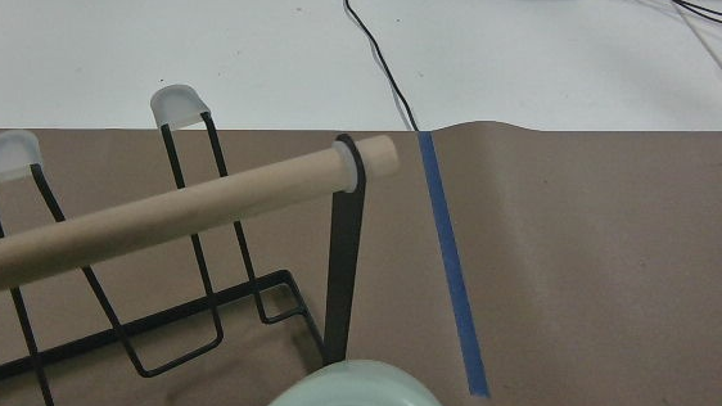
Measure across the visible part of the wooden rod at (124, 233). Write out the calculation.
Real size ≈ 1.4 cm
Endpoints: (116, 206), (130, 252)
Apparent size = √((130 - 116)² + (252 - 206)²) = 48 px
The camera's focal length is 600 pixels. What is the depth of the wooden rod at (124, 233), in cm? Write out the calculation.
Depth = focal length · real size / apparent size = 600 · 1.4 / 48 = 17.5 cm
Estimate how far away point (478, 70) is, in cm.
67.1
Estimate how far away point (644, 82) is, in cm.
66.6
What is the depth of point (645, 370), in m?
0.326
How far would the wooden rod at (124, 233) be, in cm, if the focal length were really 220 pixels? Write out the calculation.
Depth = focal length · real size / apparent size = 220 · 1.4 / 48 = 6.4 cm
